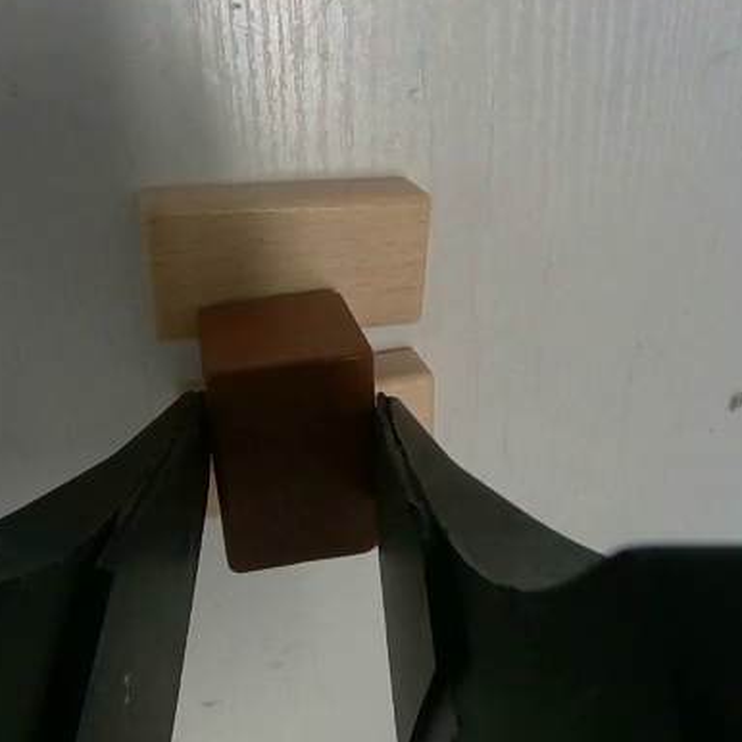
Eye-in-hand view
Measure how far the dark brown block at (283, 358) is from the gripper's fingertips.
2.1 centimetres

